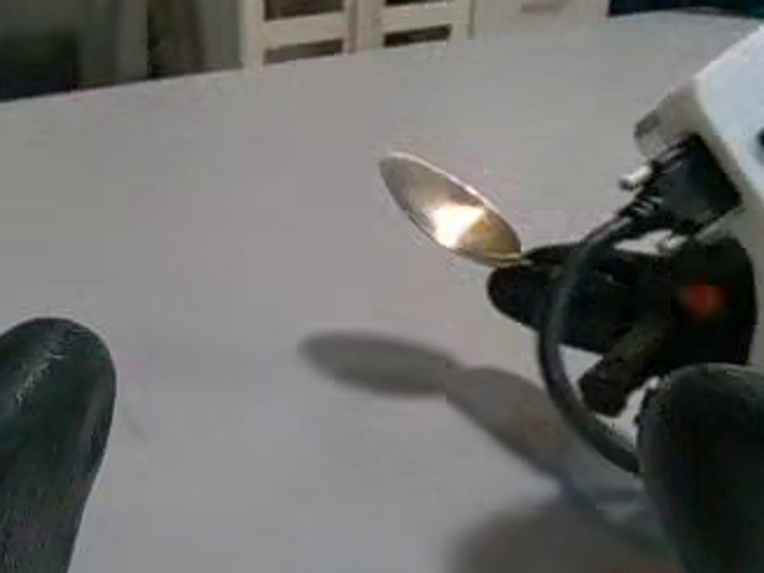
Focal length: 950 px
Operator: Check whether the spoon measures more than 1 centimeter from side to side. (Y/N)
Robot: Y.
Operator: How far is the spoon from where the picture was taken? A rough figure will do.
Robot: 35 centimeters.
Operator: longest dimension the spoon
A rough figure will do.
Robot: 6 centimeters.
